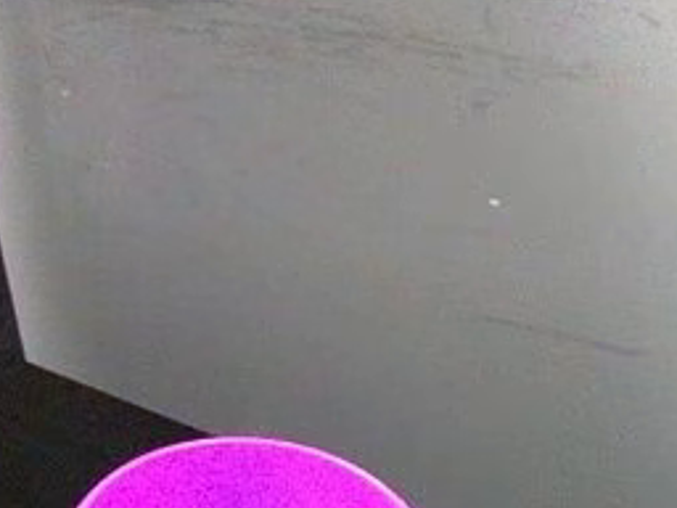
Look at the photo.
- The spot at (461, 493) or the spot at (83, 464): which one is farther away from the camera?
- Measured from the camera, the farther of the spot at (461, 493) and the spot at (83, 464) is the spot at (461, 493).
- Tell which is farther away: the spot at (286, 109) or the spot at (99, 239).
- Ranking the spot at (286, 109) and the spot at (99, 239) by depth, the farther comes out as the spot at (99, 239).
- camera to the spot at (419, 459) distance pls
[inches] Roughly is fine.
- Along the camera's viewing axis, the spot at (419, 459) is 34 inches out.
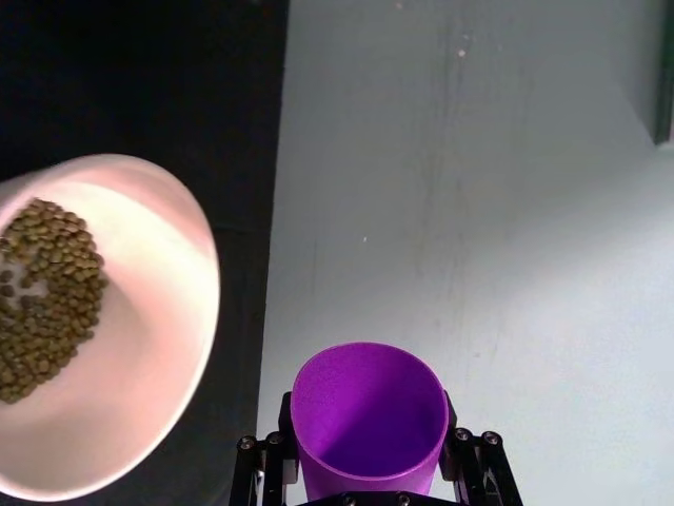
- The purple cup at pixel (370, 416) or the spot at (110, 231): which one is farther away from the camera?
- Measured from the camera, the farther of the purple cup at pixel (370, 416) and the spot at (110, 231) is the spot at (110, 231).
- camera to the spot at (466, 209) distance pls
[inches] Roughly is fine.
- Along the camera's viewing axis, the spot at (466, 209) is 27 inches out.
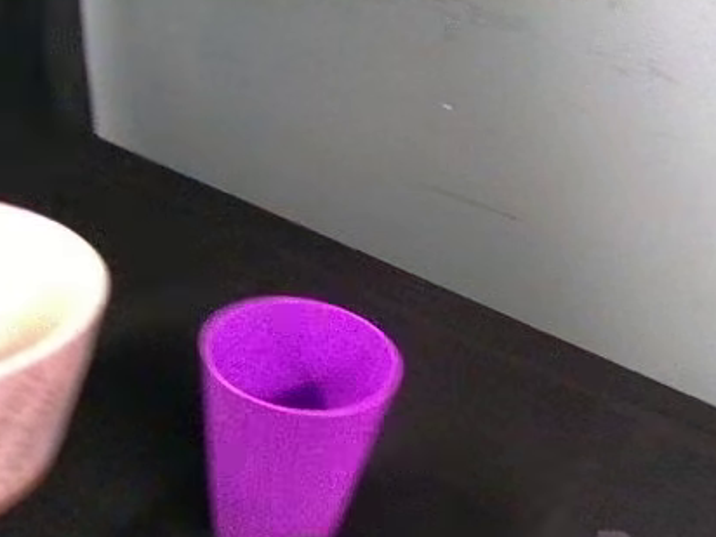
- The spot at (645, 42) or the cup at pixel (292, 424): which one is farther away from the camera?
- Measured from the camera, the farther of the spot at (645, 42) and the cup at pixel (292, 424) is the spot at (645, 42).
- camera to the spot at (112, 431) distance pls
[inches] Roughly is fine.
- Along the camera's viewing axis, the spot at (112, 431) is 12 inches out.
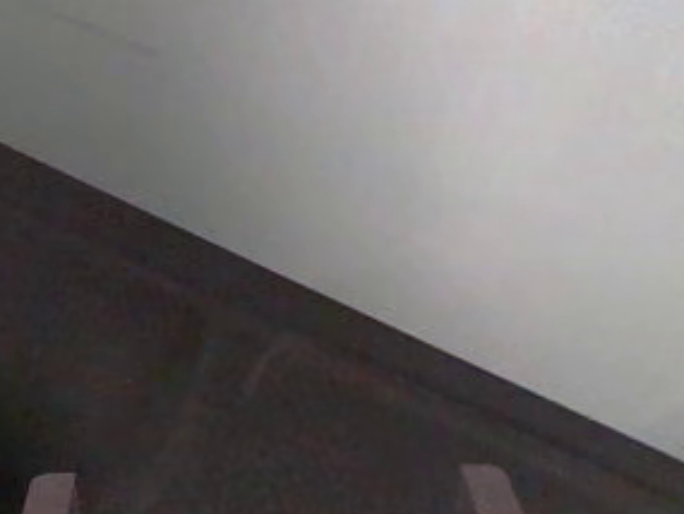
- camera to the spot at (426, 90) distance pls
[inches] Roughly is fine.
- Along the camera's viewing axis, the spot at (426, 90) is 27 inches out.
